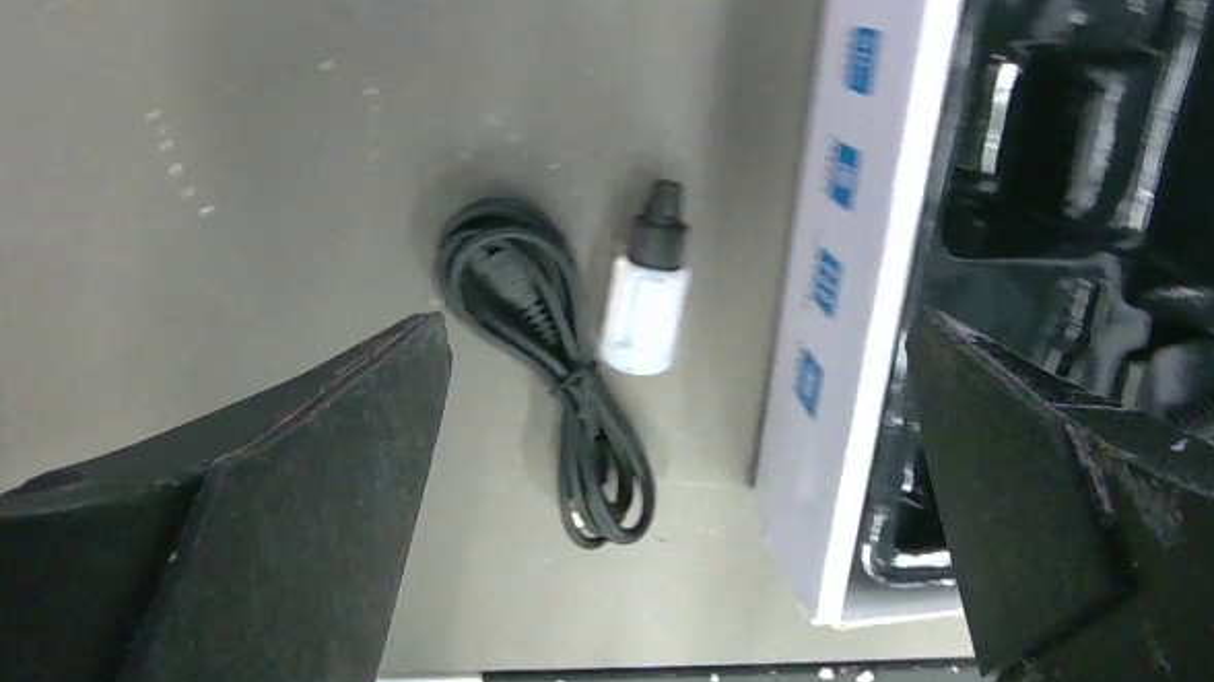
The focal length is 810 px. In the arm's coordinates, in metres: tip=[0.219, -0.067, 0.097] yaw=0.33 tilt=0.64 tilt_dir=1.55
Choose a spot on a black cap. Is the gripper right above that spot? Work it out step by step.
Black cap: at (656, 248)
Going straight down, the gripper lands at: (605, 220)
Error right in the picture: about 0.012 m
Error up in the picture: about -0.005 m
Picture right, in the arm's axes = (cos(yaw), sin(yaw)) = (cos(0.33), sin(0.33)) = (0.946, 0.324)
Picture up, in the arm's axes = (-sin(yaw), cos(yaw)) = (-0.324, 0.946)
Move = error right * picture right + error up * picture up = 0.012 * (0.946, 0.324) + (-0.005) * (-0.324, 0.946) = (0.013, -0.001) m
New position = tip + move = (0.219, -0.067) + (0.013, -0.001) = (0.232, -0.068) m
Distance to move = sqrt(0.013^2 + (-0.001)^2) = 0.013 m
Lined up (within 0.02 m)? 0.013 < 0.02, so yes
